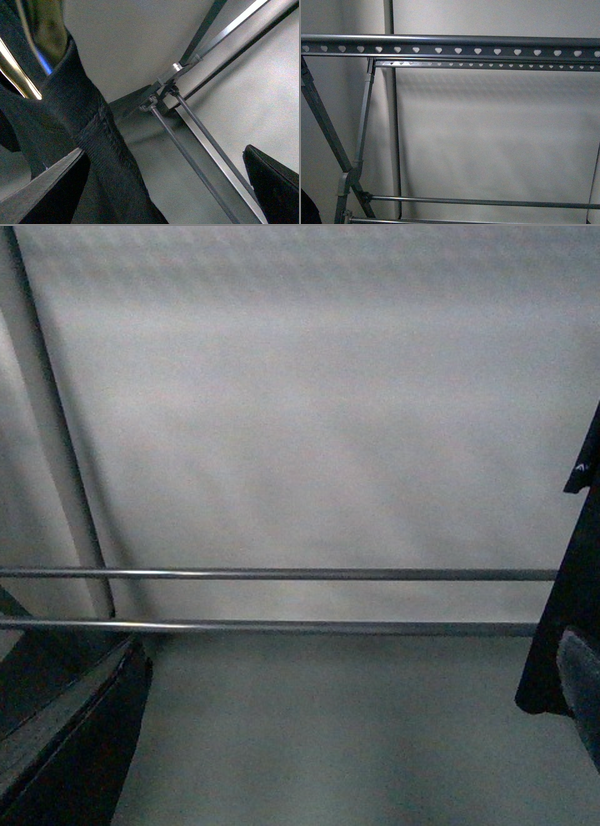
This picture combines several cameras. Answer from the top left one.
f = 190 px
For this image, determine the depth of pixel (266, 196). Measure in mm. Digits only.
84

Quick check: how far is pixel (100, 163) from pixel (278, 214), in mm? Digits only.
79

I'd like to know which is nearer the camera: pixel (188, 60) or pixel (279, 203).
pixel (279, 203)

Depth estimate for pixel (140, 203), please. Measure in mm. Digits only.
90

I'd like the distance from the camera to pixel (100, 163). Measure in mm. Digits only.
86

